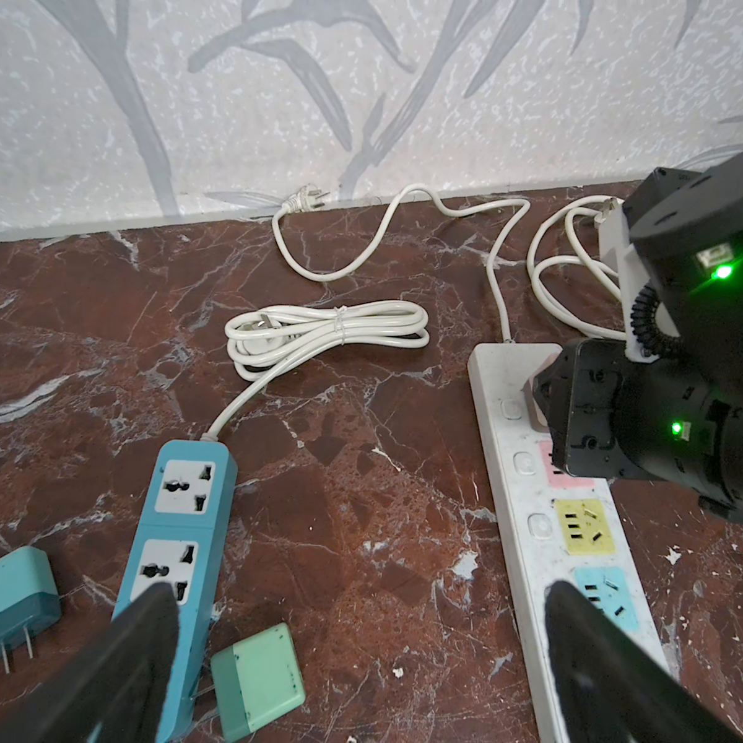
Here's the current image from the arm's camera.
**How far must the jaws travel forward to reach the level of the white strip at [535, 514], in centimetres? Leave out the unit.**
15.4

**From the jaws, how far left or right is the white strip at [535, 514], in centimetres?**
12.3 to the right

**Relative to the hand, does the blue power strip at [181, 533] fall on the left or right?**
left

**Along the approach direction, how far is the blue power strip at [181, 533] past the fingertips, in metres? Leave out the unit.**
0.136

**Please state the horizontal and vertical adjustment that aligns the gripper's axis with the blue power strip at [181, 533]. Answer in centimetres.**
11.4 to the left, 12.1 down

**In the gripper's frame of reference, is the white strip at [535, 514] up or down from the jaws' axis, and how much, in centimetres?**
12.6 down

